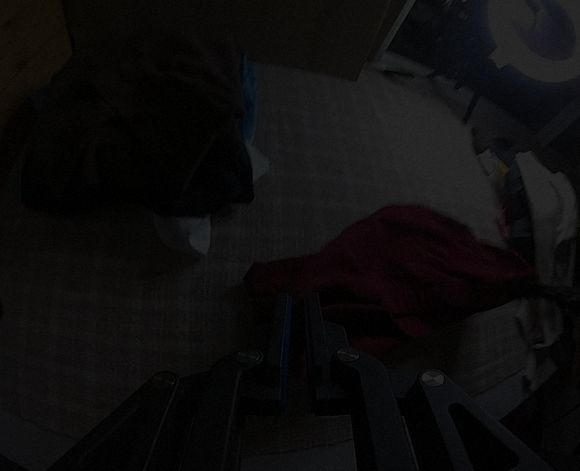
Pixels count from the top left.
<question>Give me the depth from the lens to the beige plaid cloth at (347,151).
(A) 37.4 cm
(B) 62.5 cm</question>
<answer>A</answer>
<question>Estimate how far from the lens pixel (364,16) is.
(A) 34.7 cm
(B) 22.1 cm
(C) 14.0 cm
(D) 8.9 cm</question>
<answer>A</answer>
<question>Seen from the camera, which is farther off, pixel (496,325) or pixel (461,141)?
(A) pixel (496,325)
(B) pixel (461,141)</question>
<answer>B</answer>
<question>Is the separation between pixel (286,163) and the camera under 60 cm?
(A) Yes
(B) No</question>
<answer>A</answer>
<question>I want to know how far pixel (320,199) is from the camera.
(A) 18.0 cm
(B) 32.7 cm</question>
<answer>B</answer>
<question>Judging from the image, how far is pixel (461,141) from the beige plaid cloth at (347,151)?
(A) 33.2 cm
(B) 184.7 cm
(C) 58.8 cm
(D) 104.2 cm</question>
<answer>A</answer>
